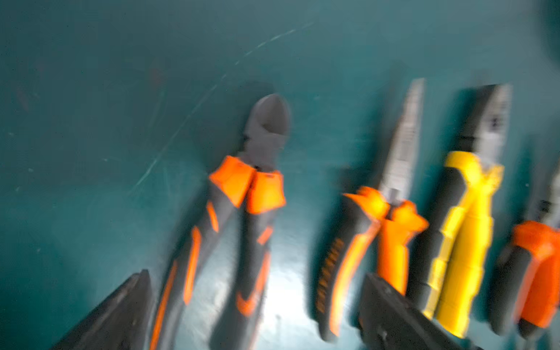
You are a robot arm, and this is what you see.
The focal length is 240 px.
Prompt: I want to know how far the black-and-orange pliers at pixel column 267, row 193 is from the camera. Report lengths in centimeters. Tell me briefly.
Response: That's 13.6 cm.

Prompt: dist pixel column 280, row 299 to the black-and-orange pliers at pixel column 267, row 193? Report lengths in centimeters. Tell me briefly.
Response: Approximately 7.5 cm.

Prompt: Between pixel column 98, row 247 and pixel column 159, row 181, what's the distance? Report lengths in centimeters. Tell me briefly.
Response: Close to 4.6 cm.

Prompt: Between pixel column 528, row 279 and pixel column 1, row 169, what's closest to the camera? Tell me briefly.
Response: Pixel column 1, row 169, I think.

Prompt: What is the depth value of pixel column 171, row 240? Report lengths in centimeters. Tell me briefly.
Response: I'd estimate 14.1 cm.

